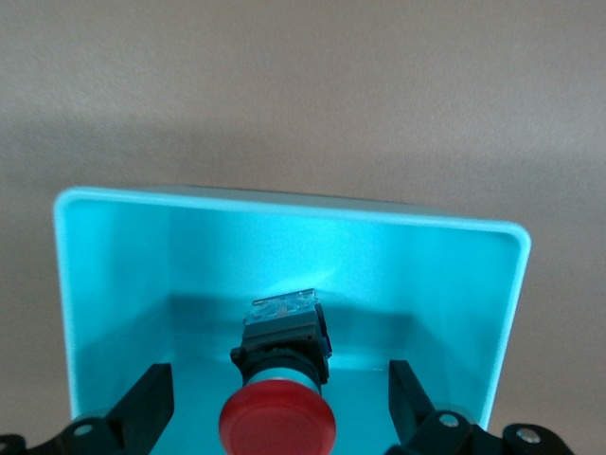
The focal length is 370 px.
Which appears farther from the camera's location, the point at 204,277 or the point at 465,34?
the point at 204,277

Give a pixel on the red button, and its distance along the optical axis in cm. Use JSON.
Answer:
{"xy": [276, 425], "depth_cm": 12.2}

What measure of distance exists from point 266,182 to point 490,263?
10.5cm

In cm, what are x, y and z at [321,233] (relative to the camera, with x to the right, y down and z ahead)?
(0.8, 0.1, 18.9)

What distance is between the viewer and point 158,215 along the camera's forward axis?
0.567 feet

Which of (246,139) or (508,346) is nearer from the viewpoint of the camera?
(246,139)

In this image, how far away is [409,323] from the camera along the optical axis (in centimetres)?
20.1

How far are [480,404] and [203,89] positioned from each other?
174 mm

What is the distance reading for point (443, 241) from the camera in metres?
0.171

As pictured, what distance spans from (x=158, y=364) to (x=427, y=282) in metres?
0.130

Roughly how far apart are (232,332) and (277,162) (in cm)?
9.6

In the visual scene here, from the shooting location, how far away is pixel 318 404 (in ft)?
0.408

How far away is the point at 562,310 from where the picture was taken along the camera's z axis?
19.8 cm

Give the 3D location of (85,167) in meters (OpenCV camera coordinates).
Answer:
(-0.108, -0.031, 0.178)

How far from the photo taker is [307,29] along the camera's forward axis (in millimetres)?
164

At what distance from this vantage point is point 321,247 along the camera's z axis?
191 mm

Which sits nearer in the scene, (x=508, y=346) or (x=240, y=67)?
(x=240, y=67)

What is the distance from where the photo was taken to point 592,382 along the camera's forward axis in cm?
21.0

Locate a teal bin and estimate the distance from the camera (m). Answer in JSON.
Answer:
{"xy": [285, 213], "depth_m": 0.126}
